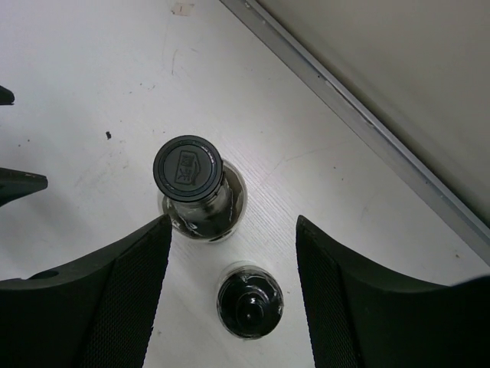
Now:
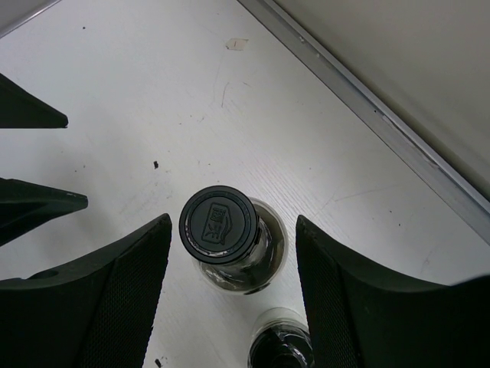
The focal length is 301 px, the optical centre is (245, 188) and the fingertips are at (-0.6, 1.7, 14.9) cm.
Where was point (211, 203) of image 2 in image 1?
[181, 151]
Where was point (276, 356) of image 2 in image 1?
[241, 295]
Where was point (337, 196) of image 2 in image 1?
[287, 156]
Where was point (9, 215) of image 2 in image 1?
out of view
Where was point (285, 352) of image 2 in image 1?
[249, 291]
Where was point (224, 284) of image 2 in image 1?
[191, 231]
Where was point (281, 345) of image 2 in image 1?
[245, 287]
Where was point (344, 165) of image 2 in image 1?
[292, 127]
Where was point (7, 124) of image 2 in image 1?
out of view
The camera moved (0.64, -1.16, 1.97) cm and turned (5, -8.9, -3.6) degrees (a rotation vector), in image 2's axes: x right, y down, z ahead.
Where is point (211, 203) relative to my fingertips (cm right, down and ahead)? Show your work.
In image 1: (181, 151)
Lens distortion: small
Corrected for the turn = (181, 151) rotated by (-5, 8.9, 3.6) degrees = (231, 176)
Parallax in y = 176 - 203 = -27 px
Pixels from centre = 176 - 188 = -12 px
Depth = (focal length * move down - pixels from centre * move ahead) / parallax = (301 * (-1.16) - (-12) * 1.97) / (-27) = (-349.16 - (-23.64)) / (-27) = -325.52 / (-27) = 12.1 cm
Right of the camera = (x - centre x) * depth / focal length = (211 - 245) * 12.1 / 301 = -1.4 cm
Down from the camera = (y - centre y) * depth / focal length = (203 - 188) * 12.1 / 301 = 0.6 cm
From the fingertips = (right, down, depth) - fingertips = (-1.4, 0.6, 12.1) - (-0.6, 1.7, 14.9) = (-0.8, -1.1, -2.8) cm
If I closed now, would that point be between the fingertips? no
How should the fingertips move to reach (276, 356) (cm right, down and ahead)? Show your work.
In image 1: (241, 295)
Lens distortion: small
Corrected for the turn = (241, 295) rotated by (-5, 8.9, 3.6) degrees = (281, 328)
Parallax in y = 328 - 356 = -28 px
Pixels from centre = 328 - 188 = 140 px
Depth = (focal length * move down - pixels from centre * move ahead) / parallax = (301 * (-1.16) - 140 * 1.97) / (-28) = (-349.16 - 275.8) / (-28) = -624.96 / (-28) = 22.3 cm
Right of the camera = (x - centre x) * depth / focal length = (276 - 245) * 22.3 / 301 = 2.3 cm
Down from the camera = (y - centre y) * depth / focal length = (356 - 188) * 22.3 / 301 = 12.4 cm
From the fingertips = (right, down, depth) - fingertips = (2.3, 12.4, 22.3) - (-0.6, 1.7, 14.9) = (2.9, 10.7, 7.4) cm
If I closed now, would that point be between the fingertips? no
